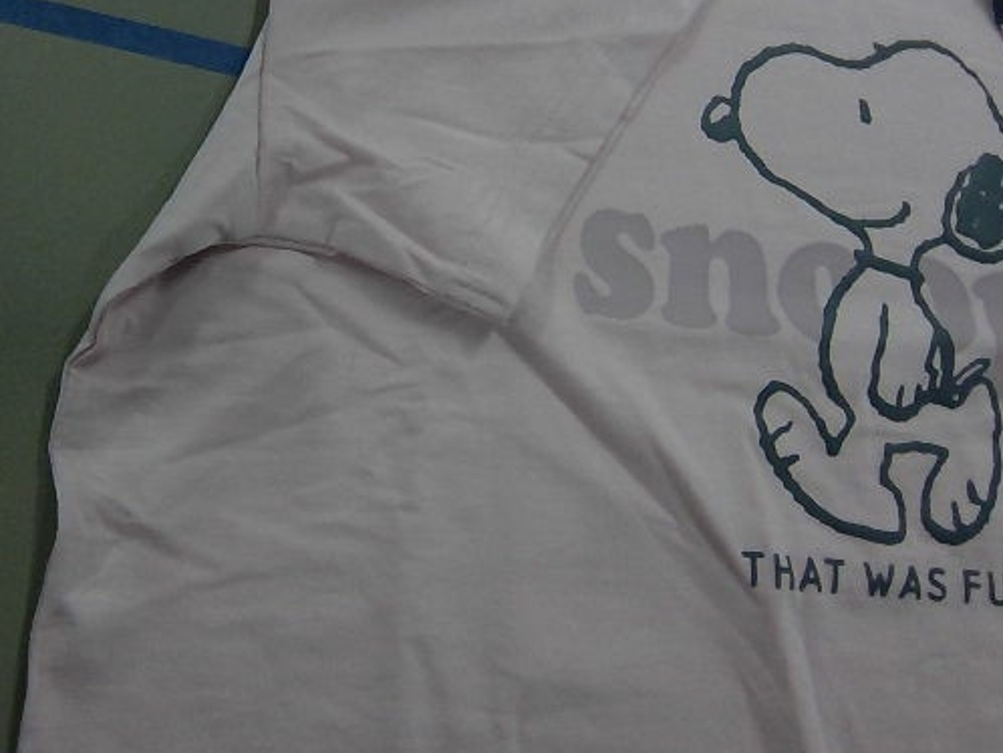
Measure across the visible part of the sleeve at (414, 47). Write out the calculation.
Actual span ≈ 13.0 cm
Edges: (267, 41), (659, 58)
Apparent span = √((659 − 267)² + (58 − 41)²) = 392 px
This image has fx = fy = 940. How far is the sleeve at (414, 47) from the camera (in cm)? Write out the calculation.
Distance from the camera = focal length × actual span ÷ apparent span = 940 × 13.0 ÷ 392 = 31.2 cm
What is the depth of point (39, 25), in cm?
28.0
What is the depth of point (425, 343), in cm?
28.0
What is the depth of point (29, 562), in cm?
24.8
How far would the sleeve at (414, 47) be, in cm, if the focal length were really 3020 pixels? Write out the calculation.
Distance from the camera = focal length × actual span ÷ apparent span = 3020 × 13.0 ÷ 392 = 100.2 cm
